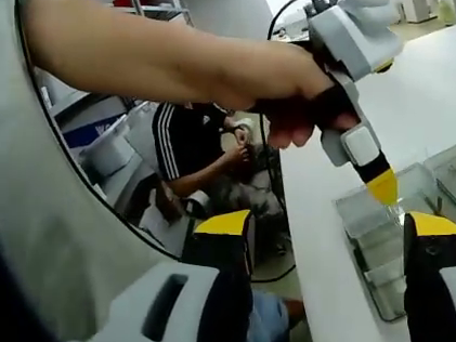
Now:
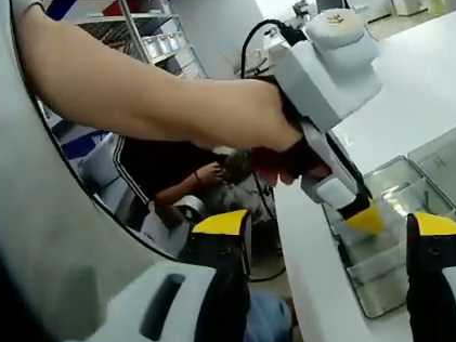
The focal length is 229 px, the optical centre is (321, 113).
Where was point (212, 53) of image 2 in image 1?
hidden
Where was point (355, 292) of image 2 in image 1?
[371, 295]
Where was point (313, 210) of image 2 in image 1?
[326, 213]
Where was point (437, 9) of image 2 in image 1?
[446, 17]
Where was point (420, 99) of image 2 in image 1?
[434, 107]
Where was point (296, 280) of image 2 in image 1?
[307, 283]
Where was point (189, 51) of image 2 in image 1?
hidden
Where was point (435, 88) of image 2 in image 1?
[448, 97]
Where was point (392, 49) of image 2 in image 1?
[405, 56]
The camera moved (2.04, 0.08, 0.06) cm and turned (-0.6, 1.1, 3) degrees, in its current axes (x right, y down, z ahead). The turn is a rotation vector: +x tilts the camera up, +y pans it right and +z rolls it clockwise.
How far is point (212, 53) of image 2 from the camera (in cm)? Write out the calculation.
Match in image 1: hidden, so can't triangulate
Depth by eye: about 386.4 cm
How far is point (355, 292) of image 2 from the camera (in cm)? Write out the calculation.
Match in image 1: (371, 295)
Lens distortion: too large to triangulate
Depth by eye: about 18.2 cm
